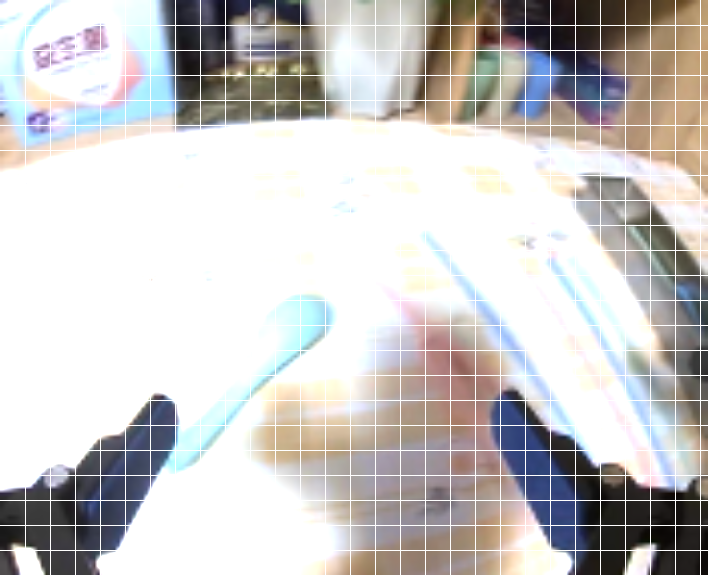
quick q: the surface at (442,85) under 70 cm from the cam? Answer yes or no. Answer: Yes.
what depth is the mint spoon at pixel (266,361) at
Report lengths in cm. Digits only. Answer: 21.6
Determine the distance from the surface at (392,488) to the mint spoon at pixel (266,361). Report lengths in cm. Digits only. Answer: 10.0
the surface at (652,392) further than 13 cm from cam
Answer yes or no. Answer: Yes.
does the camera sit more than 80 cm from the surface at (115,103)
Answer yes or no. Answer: No.
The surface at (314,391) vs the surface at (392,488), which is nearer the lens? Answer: surface at (392,488)
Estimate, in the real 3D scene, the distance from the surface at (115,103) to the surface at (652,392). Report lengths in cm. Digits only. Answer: 67.6
